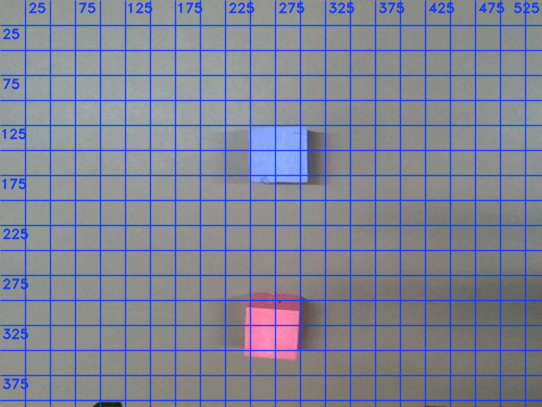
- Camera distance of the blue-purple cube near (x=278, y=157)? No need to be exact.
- about 0.55 m
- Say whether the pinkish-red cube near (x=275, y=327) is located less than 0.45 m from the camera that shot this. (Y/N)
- N
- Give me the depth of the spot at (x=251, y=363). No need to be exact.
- about 0.64 m
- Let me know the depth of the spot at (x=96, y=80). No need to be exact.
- about 0.62 m
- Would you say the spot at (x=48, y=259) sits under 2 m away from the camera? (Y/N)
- Y
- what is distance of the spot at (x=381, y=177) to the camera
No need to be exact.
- about 0.60 m
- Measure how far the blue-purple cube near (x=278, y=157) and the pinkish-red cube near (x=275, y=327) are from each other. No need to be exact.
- about 0.19 m
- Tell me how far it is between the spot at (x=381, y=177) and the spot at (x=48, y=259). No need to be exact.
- about 0.42 m
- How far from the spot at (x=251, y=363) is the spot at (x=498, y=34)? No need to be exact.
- about 0.49 m
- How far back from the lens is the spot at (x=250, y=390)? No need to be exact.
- about 0.64 m
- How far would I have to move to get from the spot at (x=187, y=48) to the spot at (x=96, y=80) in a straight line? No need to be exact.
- about 0.11 m
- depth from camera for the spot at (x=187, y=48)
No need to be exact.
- about 0.60 m
